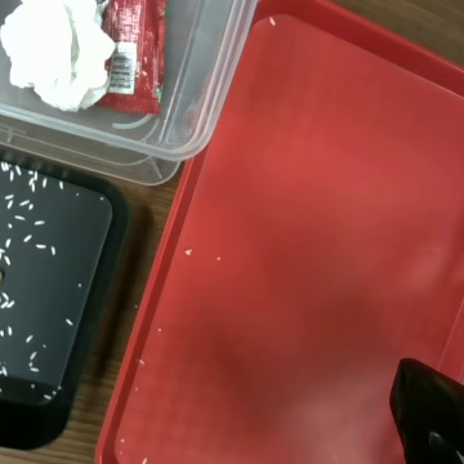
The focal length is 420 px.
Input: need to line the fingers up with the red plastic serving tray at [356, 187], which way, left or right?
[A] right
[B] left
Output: [A]
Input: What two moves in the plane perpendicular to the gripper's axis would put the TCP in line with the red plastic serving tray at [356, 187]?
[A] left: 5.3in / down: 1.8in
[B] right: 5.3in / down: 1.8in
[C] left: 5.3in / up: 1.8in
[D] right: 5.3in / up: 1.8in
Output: [B]
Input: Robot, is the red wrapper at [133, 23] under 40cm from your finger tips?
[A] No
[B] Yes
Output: [B]
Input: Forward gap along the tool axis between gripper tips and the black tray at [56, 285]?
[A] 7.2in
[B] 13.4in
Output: [A]
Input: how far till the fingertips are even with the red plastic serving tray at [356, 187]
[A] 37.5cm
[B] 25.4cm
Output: [B]
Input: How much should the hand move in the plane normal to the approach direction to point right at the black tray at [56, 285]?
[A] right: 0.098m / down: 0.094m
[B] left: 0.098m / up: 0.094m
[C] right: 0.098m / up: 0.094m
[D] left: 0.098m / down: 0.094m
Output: [D]
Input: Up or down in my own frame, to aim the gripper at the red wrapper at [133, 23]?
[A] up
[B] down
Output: [A]
